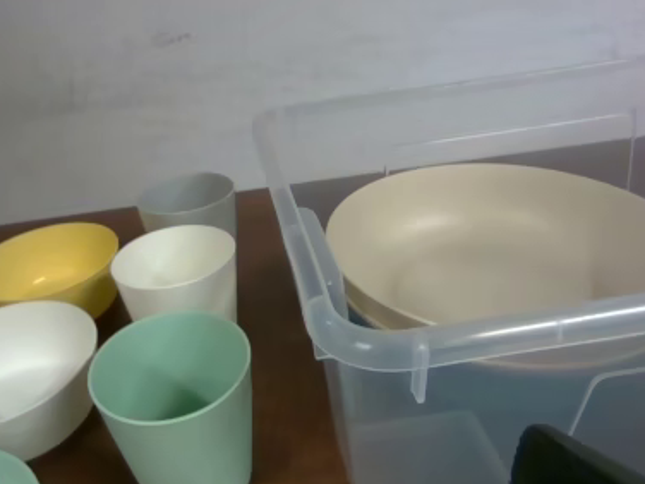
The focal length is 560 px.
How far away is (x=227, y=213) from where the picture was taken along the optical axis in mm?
401

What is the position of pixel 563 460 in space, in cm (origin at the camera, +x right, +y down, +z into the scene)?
(3.5, 3.2, 8.5)

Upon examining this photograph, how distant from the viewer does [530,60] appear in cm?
60.3

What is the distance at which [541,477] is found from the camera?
9.1 centimetres

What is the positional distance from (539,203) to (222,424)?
286 millimetres

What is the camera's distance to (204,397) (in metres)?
0.292

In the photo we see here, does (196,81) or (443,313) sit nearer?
(443,313)

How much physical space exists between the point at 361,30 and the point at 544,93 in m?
0.206

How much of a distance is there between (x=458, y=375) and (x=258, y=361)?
198 millimetres

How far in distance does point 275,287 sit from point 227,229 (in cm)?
6.3

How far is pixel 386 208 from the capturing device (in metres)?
0.404

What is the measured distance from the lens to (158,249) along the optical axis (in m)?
0.357

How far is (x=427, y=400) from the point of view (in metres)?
0.191

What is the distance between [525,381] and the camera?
0.633 feet

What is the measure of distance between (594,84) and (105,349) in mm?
383

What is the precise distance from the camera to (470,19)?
57.4 centimetres

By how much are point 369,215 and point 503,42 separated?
0.306m

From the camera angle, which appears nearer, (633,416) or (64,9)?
(633,416)

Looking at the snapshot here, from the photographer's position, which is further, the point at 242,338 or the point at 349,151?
the point at 349,151

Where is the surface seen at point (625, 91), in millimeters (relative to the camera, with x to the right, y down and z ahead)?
(219, -109, 438)

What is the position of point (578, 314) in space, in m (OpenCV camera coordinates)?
(0.076, 0.022, 0.176)

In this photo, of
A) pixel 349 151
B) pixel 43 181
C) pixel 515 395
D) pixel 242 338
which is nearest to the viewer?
pixel 515 395

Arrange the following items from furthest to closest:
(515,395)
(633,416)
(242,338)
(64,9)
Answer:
1. (64,9)
2. (242,338)
3. (633,416)
4. (515,395)
